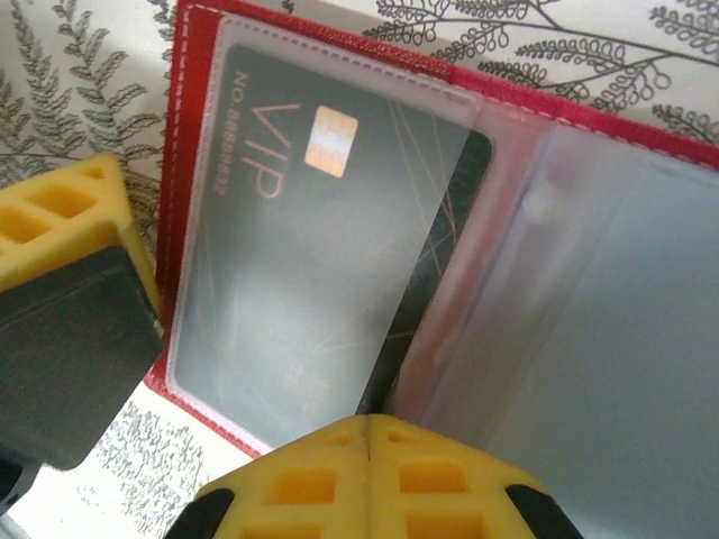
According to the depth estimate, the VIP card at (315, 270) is 9.0 centimetres from the camera.
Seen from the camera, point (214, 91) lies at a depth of 9.0 centimetres.
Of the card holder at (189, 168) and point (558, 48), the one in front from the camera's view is point (558, 48).
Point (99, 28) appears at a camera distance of 10.9 centimetres.
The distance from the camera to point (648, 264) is 7.0 centimetres.
